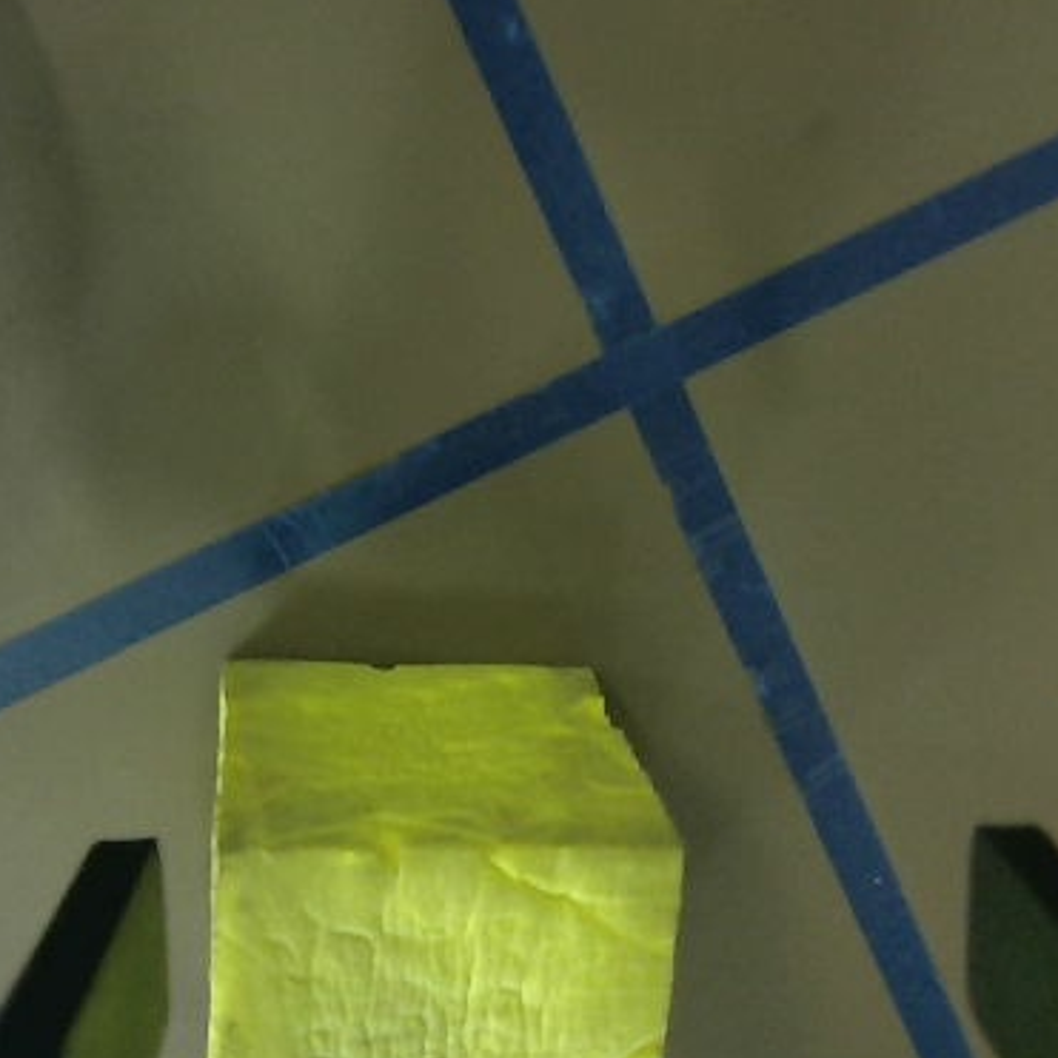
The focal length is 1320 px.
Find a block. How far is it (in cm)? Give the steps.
Position in the image: (449, 845)
Opposite edges: (215, 866), (680, 873)
Apparent size = sqrt((680 - 215)^2 + (873 - 866)^2) = 465 px
Real size ≈ 5.8 cm
Distance from the camera = focal length * real size / apparent size = 1320 * 5.8 / 465 = 16.5 cm
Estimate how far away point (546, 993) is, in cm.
16.9
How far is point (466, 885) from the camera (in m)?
0.164
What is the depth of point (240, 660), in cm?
21.7
